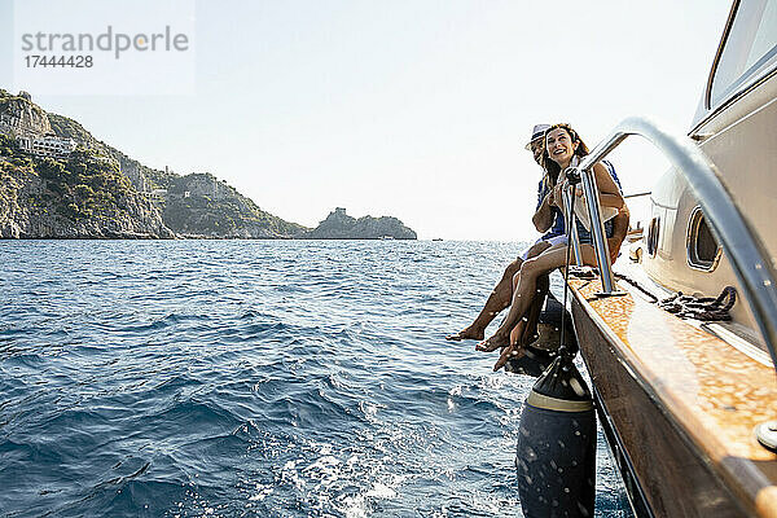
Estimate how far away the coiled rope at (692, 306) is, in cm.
191.5
